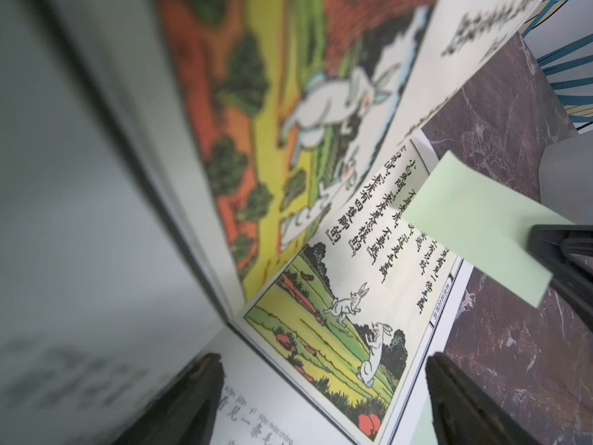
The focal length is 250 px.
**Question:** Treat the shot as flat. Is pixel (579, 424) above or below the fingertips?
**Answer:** below

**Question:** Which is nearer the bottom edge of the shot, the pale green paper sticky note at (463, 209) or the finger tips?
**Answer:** the finger tips

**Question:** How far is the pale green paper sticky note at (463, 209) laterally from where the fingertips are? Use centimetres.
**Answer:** right 8.9 centimetres

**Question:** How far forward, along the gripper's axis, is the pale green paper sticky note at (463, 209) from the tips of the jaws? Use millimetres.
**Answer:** ~82 millimetres

